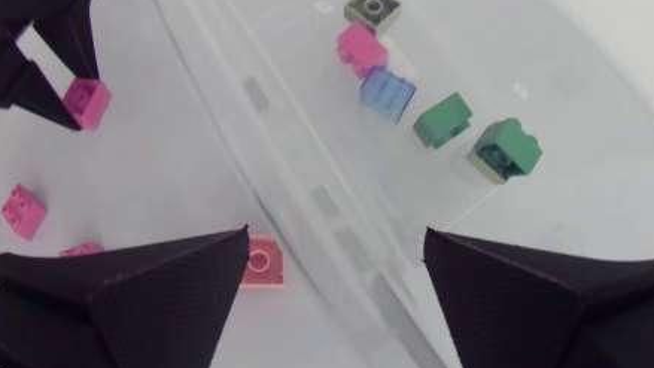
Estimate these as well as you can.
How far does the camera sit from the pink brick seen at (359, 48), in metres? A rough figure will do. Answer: 0.28 m
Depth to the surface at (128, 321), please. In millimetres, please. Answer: 48 mm
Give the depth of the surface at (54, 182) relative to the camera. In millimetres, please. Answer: 211 mm
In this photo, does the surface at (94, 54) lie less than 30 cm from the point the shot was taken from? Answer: yes
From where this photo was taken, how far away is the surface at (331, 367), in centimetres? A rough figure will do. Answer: 20 cm
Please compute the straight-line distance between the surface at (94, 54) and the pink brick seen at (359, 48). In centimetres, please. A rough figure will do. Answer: 22 cm
